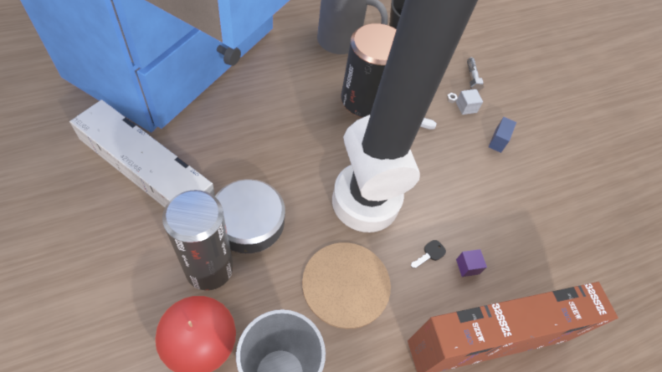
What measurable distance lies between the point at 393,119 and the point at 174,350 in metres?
0.288

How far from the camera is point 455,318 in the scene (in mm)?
437

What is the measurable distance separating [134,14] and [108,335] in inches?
12.93

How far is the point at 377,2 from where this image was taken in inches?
26.41

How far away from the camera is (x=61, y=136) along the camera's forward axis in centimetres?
60.4

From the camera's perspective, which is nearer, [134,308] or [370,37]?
[134,308]

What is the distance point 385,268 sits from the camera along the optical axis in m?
0.550

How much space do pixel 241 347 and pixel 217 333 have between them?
0.047m

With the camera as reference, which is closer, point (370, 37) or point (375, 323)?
point (375, 323)

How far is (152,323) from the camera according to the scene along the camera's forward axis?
1.619 ft

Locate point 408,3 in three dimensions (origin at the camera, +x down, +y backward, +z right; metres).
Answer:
(-0.131, -0.343, 0.056)

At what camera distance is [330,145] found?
2.106ft

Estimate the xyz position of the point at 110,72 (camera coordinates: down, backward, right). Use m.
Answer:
(-0.134, -0.558, -0.261)

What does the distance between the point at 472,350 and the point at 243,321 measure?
23.7 centimetres

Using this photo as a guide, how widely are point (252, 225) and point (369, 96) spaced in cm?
23.9

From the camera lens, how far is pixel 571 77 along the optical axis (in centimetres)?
76.5

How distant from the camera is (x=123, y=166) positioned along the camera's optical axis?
0.557 m

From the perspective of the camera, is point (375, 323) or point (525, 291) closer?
point (375, 323)

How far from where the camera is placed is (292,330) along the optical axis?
0.442 meters

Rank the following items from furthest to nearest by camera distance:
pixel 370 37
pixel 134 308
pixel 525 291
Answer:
1. pixel 370 37
2. pixel 525 291
3. pixel 134 308

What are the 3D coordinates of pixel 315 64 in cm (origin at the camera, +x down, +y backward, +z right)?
(-18.4, -71.9, -2.3)

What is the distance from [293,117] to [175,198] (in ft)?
0.899

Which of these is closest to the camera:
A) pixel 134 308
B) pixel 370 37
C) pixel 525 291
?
pixel 134 308
